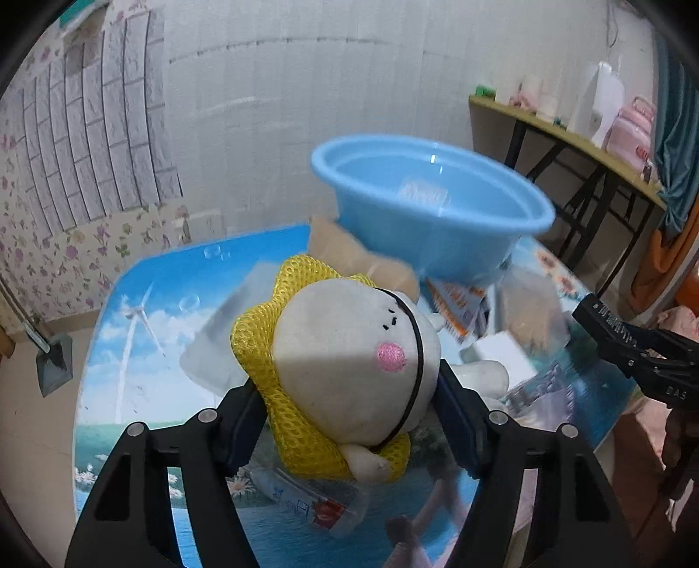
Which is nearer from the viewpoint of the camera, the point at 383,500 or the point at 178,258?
the point at 383,500

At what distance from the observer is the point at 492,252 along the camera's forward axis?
195 mm

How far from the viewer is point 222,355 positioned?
147mm

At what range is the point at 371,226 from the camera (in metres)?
0.208

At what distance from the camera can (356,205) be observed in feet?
0.660

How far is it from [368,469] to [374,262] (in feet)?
0.459

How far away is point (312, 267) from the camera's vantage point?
127 mm

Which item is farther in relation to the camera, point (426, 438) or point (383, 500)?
point (426, 438)

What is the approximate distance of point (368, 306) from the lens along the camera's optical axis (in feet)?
0.330

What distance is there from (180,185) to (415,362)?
0.777m

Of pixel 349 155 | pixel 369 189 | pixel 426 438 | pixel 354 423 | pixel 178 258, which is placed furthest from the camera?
pixel 349 155

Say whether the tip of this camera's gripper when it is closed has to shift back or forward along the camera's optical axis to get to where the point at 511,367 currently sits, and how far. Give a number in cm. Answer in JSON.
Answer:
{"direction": "forward", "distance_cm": 2.2}

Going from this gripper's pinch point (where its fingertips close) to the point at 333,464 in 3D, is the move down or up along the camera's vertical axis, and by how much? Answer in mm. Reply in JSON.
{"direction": "down", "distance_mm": 27}

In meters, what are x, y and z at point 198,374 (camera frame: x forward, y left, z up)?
(0.137, 0.092, -0.050)

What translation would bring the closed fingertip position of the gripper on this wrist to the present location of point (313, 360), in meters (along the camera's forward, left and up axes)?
(-0.043, 0.012, 0.012)

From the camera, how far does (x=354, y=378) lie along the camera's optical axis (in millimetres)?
86

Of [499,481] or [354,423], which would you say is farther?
[354,423]

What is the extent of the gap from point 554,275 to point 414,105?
0.632 metres

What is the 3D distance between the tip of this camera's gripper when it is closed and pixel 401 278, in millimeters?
75

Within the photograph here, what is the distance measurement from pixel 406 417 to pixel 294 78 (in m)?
0.725

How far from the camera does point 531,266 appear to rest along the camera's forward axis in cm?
28.8

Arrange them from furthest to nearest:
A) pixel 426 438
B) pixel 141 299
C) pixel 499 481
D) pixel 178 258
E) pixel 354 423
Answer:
pixel 178 258 > pixel 141 299 > pixel 426 438 > pixel 354 423 > pixel 499 481

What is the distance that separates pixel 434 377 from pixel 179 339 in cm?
19.5

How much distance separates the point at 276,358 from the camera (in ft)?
0.296

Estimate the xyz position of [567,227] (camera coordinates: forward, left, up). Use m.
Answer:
(1.272, -1.398, 0.417)

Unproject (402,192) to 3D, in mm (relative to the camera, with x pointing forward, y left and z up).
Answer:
(254, -52, 100)

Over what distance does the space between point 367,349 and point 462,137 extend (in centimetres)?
91.4
